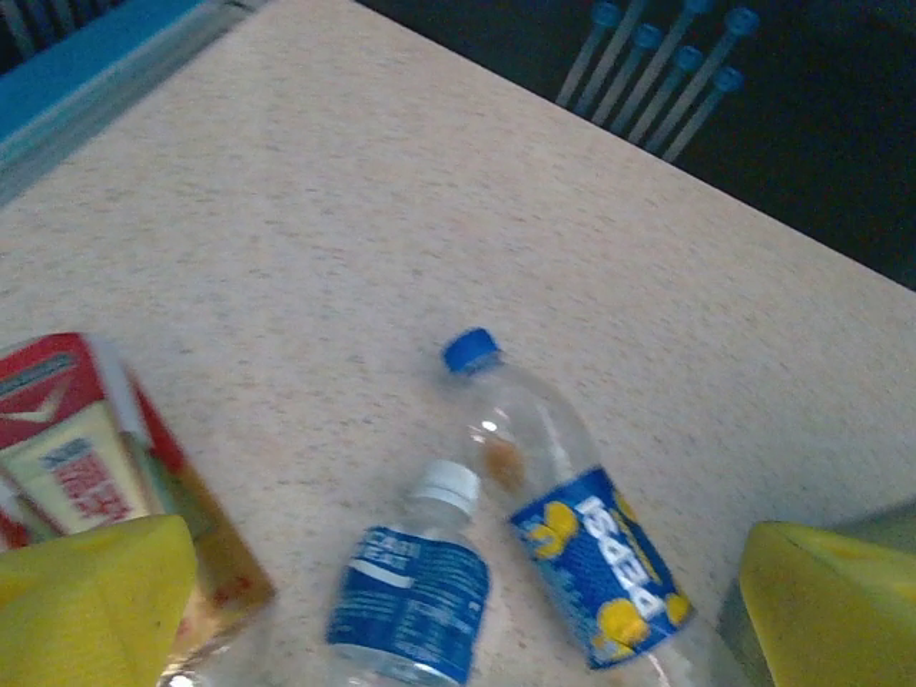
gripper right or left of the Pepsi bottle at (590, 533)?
left
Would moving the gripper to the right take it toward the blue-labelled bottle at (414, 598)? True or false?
false
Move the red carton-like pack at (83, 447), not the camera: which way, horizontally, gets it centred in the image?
right
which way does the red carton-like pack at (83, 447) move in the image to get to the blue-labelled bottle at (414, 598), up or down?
down
